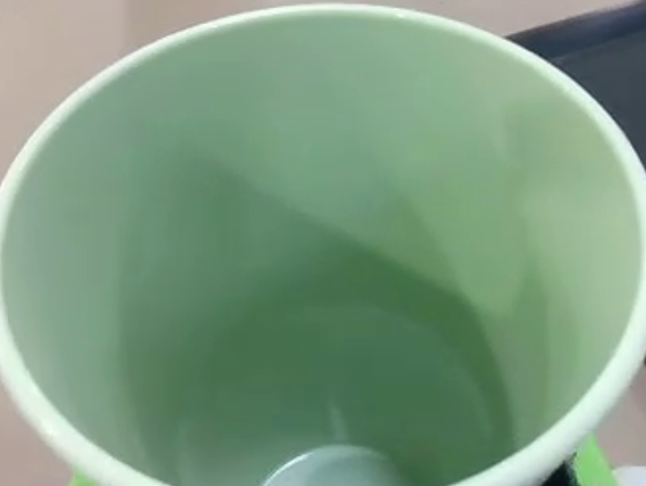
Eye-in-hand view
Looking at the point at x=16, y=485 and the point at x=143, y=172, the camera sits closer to the point at x=143, y=172.
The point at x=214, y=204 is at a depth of 131 millimeters.
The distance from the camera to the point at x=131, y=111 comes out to 113 millimeters.
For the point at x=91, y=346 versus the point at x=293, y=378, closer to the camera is the point at x=91, y=346.
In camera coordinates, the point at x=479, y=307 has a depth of 135 millimeters.
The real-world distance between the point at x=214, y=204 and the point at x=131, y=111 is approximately 26 millimeters.
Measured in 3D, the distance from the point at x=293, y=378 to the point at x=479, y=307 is 52 millimeters.
